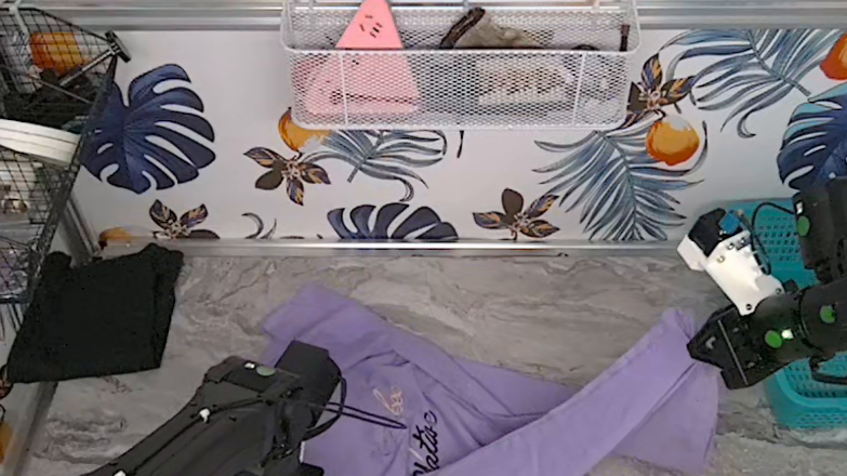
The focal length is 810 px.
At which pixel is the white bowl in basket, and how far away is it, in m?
(30, 143), 0.813 m
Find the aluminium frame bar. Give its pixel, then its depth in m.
(478, 11), 0.916 m
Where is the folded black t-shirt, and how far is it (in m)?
(100, 315), 1.096 m
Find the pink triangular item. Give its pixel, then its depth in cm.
(369, 75), 88.3 cm
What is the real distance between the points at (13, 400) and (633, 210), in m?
0.922
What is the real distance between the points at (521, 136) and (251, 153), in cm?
38.4
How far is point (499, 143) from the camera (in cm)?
113.9
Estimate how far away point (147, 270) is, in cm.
116.8
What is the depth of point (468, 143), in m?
1.141
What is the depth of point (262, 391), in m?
0.646
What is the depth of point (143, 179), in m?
1.184
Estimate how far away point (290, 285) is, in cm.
118.9
